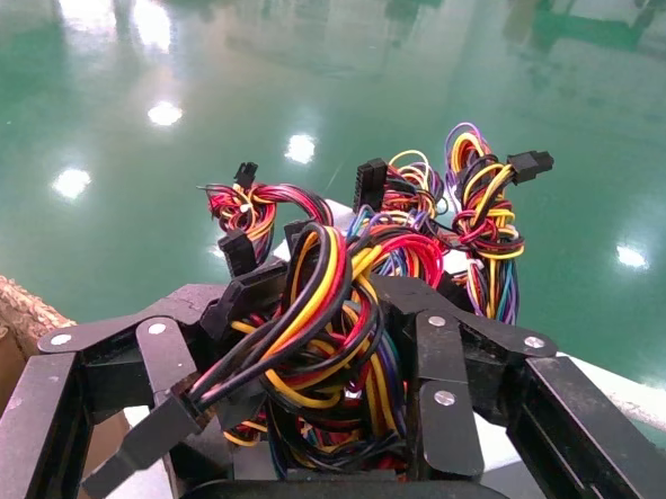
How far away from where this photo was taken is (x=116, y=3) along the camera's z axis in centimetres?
311.7

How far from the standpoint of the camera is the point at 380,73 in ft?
9.28

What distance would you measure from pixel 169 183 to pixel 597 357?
61.61 inches

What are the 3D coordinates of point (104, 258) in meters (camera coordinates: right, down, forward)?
(-0.747, 0.030, 1.531)

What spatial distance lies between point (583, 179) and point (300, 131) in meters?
1.27

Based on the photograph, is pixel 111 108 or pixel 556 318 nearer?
pixel 556 318

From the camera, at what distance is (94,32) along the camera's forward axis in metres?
2.75

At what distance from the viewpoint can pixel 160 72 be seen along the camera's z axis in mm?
2503

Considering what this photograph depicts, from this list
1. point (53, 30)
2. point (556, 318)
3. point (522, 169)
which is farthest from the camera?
point (53, 30)

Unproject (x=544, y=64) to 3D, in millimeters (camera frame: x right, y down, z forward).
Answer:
(1291, -1140, 3164)

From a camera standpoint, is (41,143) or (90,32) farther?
(90,32)

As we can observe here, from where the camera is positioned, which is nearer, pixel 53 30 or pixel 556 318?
pixel 556 318

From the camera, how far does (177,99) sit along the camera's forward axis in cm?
231.9

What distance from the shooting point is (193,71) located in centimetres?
255.1

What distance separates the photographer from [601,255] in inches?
75.45

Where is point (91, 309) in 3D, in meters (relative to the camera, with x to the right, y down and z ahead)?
(-0.714, 0.177, 1.384)

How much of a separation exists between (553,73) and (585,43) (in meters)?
0.66

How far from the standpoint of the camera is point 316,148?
2197 millimetres

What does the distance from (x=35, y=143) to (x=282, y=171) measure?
3.398ft

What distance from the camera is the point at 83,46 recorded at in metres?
2.61

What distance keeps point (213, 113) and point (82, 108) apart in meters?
0.60

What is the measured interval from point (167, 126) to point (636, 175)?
6.907 feet

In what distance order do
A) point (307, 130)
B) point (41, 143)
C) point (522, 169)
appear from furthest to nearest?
point (307, 130), point (41, 143), point (522, 169)
